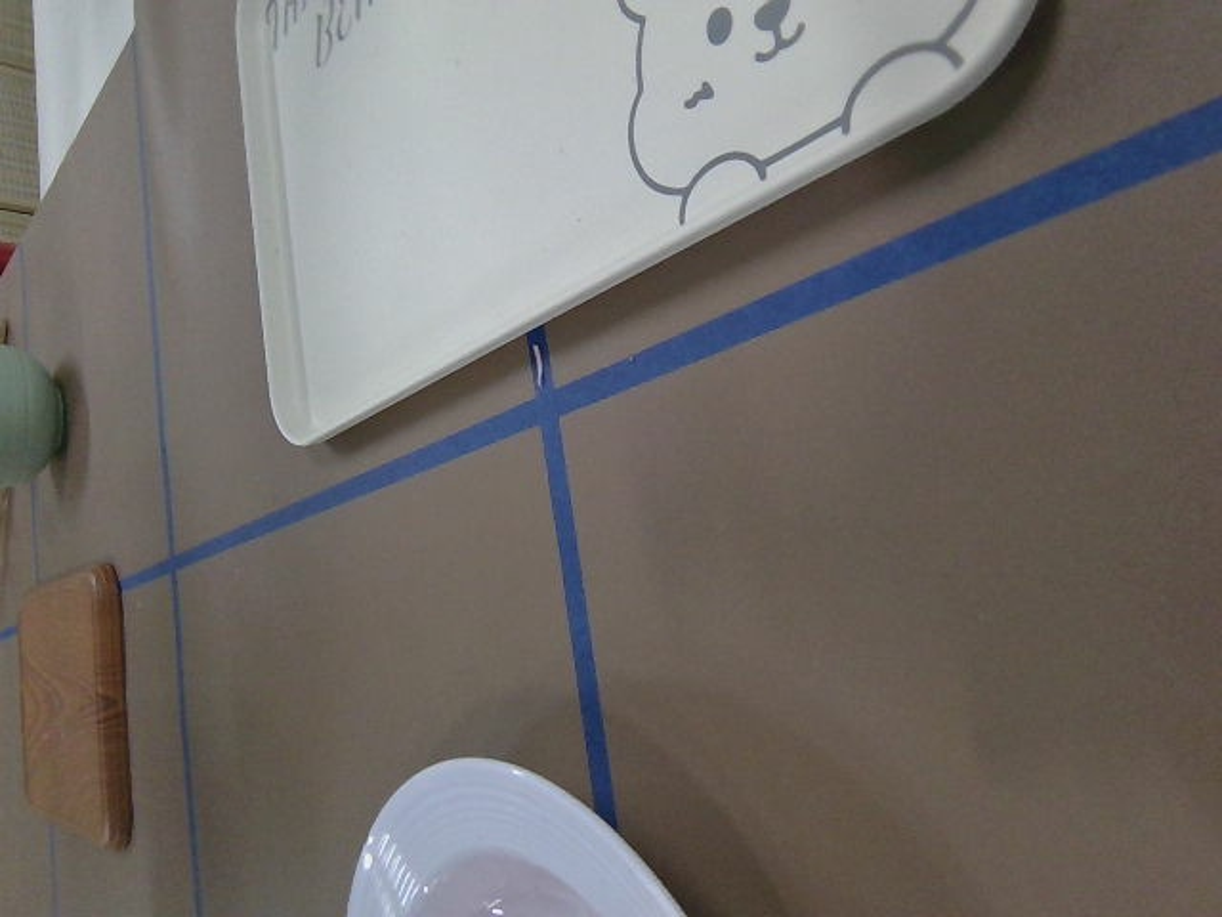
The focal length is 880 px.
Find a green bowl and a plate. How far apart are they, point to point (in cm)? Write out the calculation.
Green bowl: at (31, 402), depth ≈ 76.0 cm
Plate: at (478, 839), depth ≈ 28.4 cm
Offset in the image plane ≈ 48.9 cm
Depth offset = 76.0 − 28.4 = 47.6 cm
Straight-line distance = √(offset in the image plane² + depth offset²) = √(48.9² + 47.6²) = 68.2 cm
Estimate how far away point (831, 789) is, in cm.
22.7
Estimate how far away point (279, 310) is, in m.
0.447
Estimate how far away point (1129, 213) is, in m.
0.178
